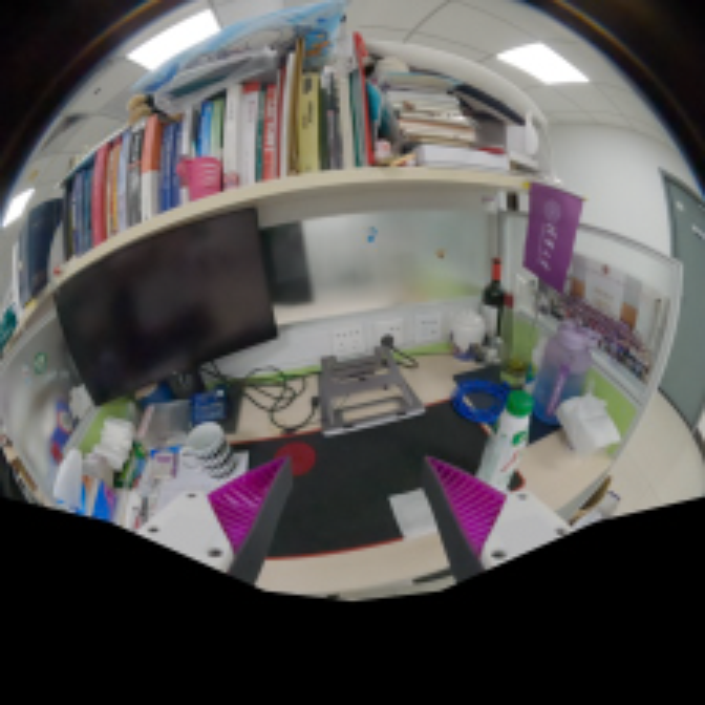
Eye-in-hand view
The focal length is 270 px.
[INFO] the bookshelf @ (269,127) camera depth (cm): 34.1
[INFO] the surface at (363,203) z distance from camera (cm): 60.3
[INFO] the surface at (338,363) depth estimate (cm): 68.9
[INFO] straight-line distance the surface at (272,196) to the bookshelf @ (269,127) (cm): 14.2
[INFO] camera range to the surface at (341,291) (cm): 71.6
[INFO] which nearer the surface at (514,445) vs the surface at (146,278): surface at (514,445)
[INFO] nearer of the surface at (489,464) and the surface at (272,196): surface at (489,464)
